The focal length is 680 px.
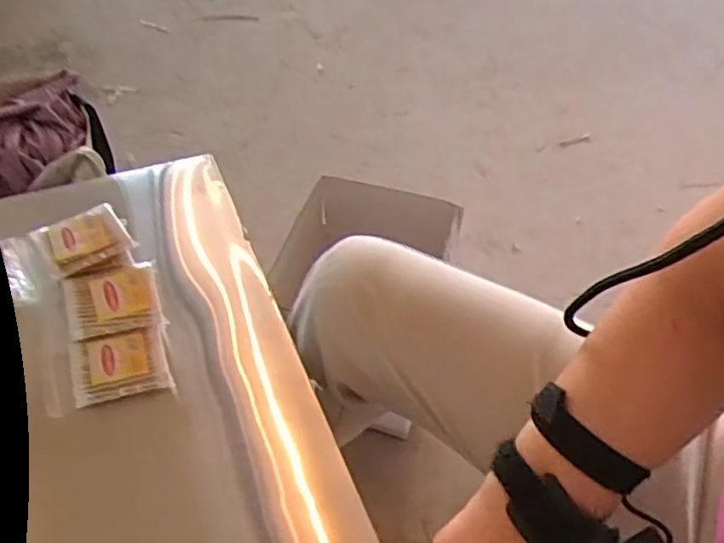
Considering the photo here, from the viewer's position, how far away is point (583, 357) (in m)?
0.37

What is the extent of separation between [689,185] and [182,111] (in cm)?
108.6

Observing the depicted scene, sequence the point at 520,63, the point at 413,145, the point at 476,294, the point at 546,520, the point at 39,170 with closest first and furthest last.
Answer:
the point at 546,520, the point at 476,294, the point at 39,170, the point at 413,145, the point at 520,63

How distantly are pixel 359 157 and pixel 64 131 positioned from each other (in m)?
0.60

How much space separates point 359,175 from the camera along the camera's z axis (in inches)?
55.50

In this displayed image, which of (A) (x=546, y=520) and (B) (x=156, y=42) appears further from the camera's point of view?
(B) (x=156, y=42)

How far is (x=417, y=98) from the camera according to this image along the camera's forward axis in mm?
1521

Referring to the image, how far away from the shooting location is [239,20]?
1687mm

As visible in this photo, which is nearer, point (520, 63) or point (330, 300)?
point (330, 300)

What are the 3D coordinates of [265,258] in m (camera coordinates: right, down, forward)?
(-0.170, -0.023, 1.187)

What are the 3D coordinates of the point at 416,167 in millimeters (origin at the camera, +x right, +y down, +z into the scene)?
(112, -213, 1379)

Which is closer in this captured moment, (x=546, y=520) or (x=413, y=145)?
(x=546, y=520)

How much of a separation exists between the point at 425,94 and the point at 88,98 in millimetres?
736

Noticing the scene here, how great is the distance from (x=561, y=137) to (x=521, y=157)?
127 millimetres

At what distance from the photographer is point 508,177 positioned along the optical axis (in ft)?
4.55

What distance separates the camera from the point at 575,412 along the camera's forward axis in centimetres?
37.4

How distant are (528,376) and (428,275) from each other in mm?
115

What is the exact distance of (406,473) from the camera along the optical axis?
95.6cm

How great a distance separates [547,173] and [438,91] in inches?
12.99

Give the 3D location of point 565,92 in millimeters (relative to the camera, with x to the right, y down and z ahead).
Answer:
(486, -429, 1616)

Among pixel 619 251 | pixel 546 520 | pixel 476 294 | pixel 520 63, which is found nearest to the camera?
pixel 546 520

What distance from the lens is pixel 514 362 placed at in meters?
0.52

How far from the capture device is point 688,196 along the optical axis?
140.7 cm
